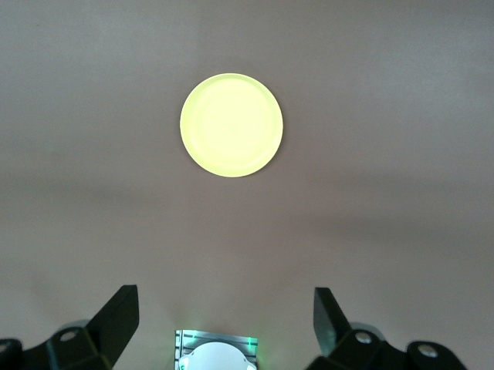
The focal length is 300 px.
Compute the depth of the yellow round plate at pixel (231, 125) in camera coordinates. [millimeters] Around 550 mm.
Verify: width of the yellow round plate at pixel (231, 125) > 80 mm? Yes.
